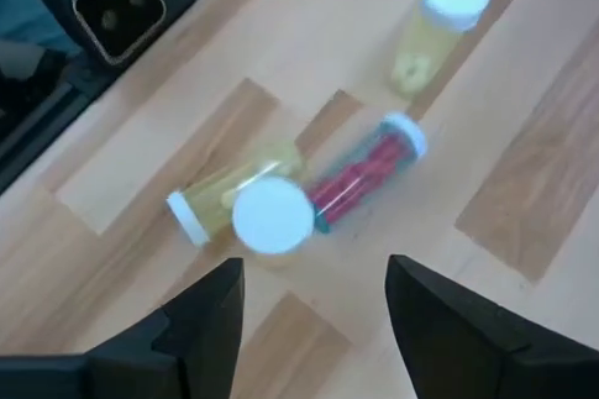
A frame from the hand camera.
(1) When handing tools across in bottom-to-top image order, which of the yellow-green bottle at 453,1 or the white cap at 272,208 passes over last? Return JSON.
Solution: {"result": "the yellow-green bottle"}
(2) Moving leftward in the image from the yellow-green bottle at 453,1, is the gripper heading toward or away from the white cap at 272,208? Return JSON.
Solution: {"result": "toward"}
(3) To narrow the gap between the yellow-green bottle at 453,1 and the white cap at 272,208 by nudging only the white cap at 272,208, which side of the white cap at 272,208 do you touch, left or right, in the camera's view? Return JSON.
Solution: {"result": "left"}
